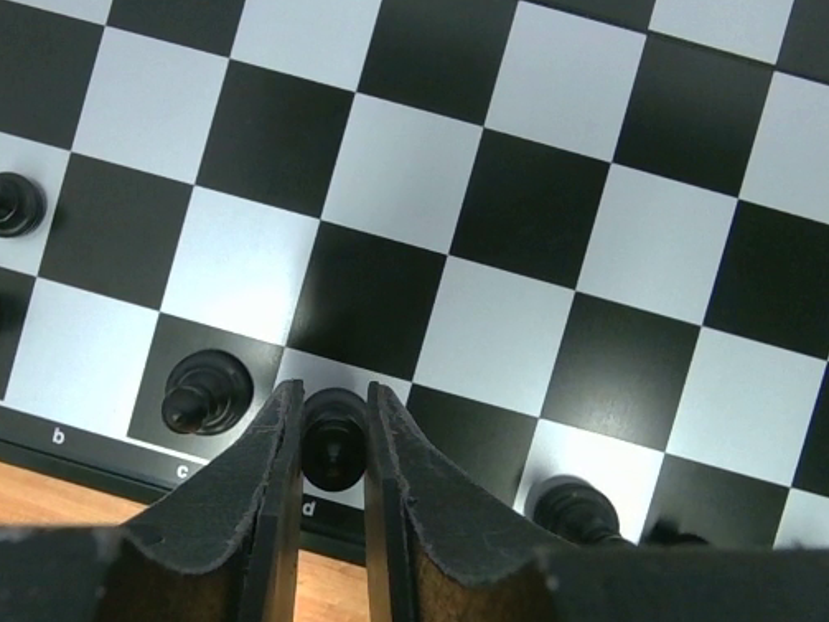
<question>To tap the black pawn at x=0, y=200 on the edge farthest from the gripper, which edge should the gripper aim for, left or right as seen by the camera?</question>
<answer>Left</answer>
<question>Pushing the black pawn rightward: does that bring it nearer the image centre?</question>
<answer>Yes</answer>
